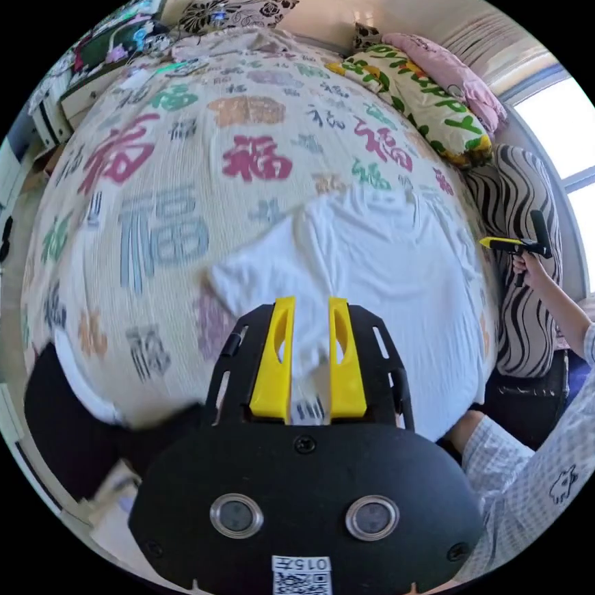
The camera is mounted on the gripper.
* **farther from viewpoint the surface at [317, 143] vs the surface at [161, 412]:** the surface at [317, 143]
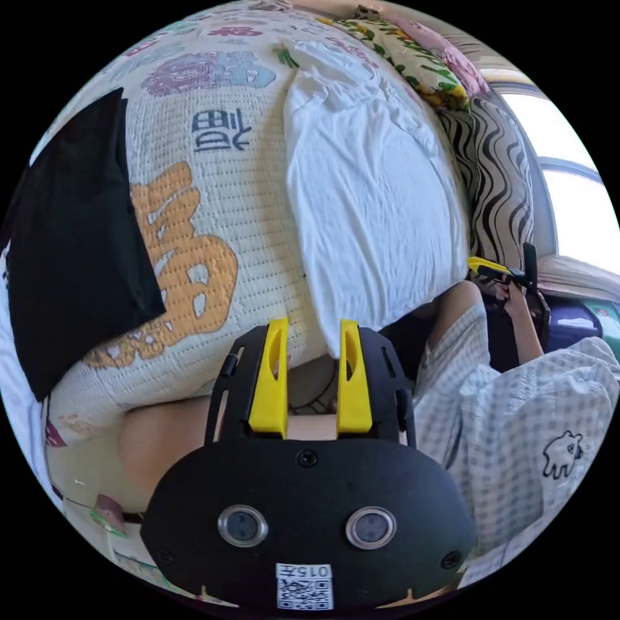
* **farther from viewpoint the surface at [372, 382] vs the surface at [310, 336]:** the surface at [310, 336]
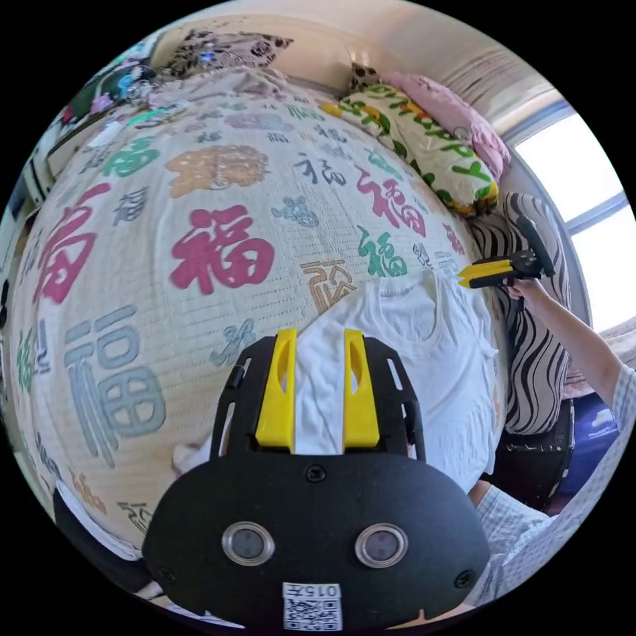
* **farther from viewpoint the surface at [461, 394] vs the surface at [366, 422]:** the surface at [461, 394]
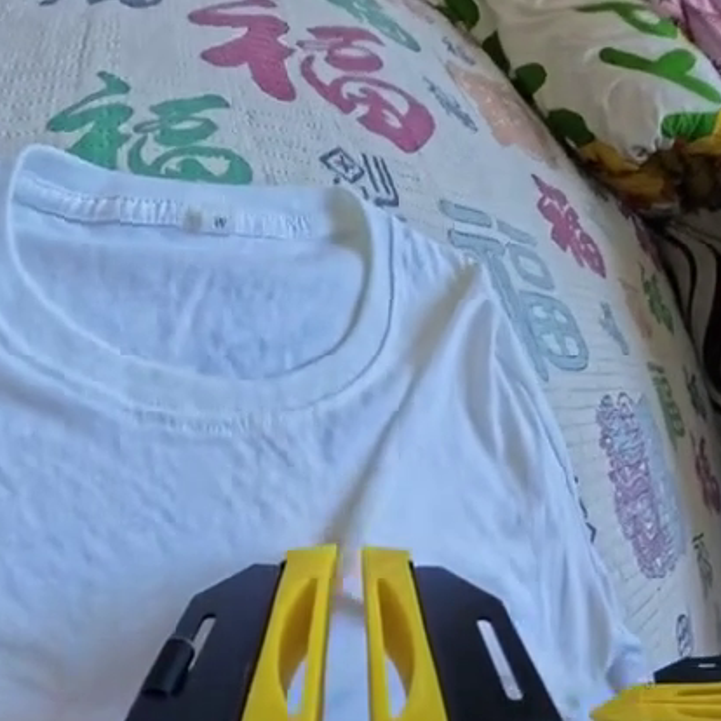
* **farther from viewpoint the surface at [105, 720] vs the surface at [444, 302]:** the surface at [444, 302]
